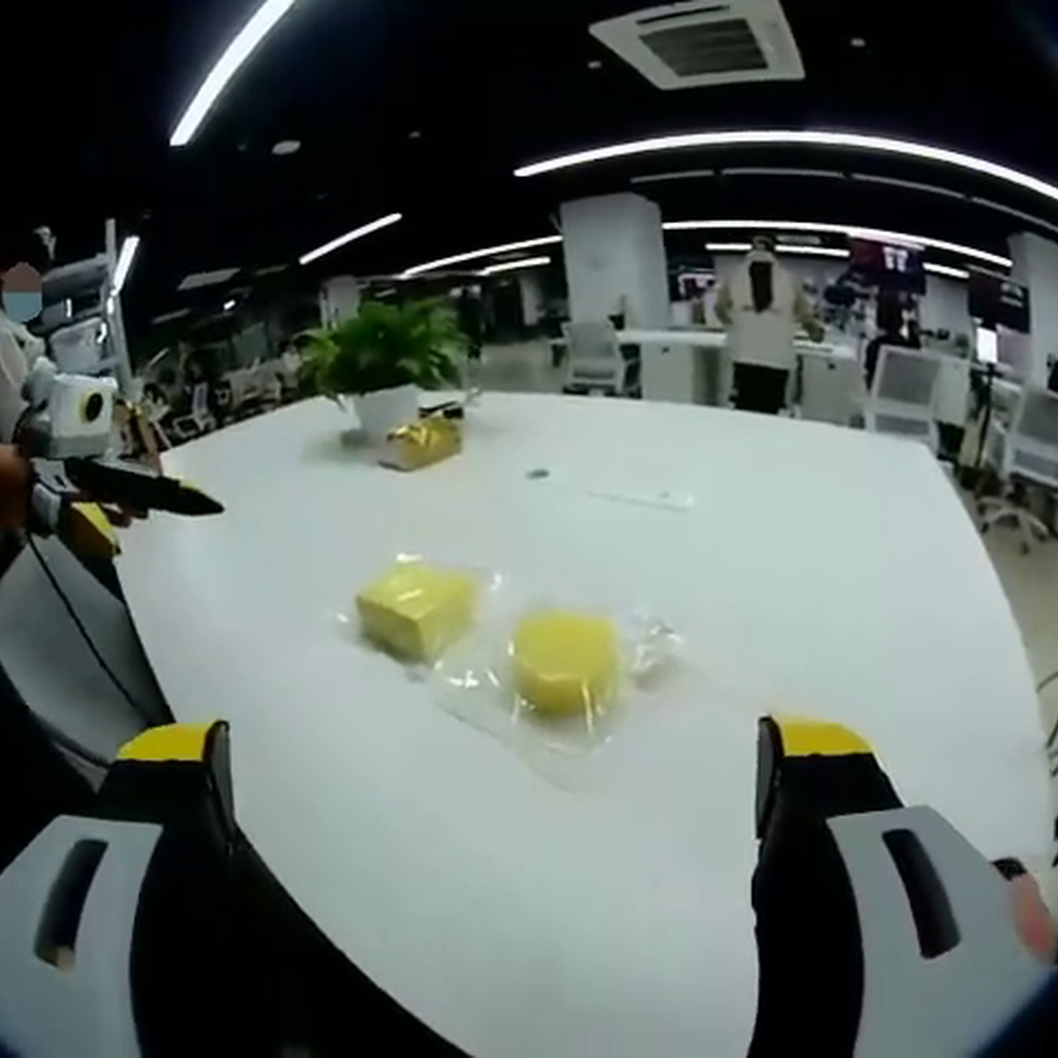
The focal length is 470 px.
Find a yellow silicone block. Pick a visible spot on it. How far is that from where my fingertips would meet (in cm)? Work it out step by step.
Where the fingertips would meet: pixel (530, 713), depth ≈ 12.8 cm
Yellow silicone block: pixel (563, 651), depth ≈ 31.6 cm
Forward = object depth - fingertip depth = 31.6 - 12.8 = 18.8 cm
Right of the fingertips ≈ 3.9 cm
Down from the fingertips ≈ 3.4 cm
Straight-line distance = √(forward² + right² + down²) = √(18.8² + 3.9² + 3.4²) = 19.5 cm
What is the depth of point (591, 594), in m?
0.44
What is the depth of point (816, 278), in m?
4.17
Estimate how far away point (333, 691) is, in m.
0.35
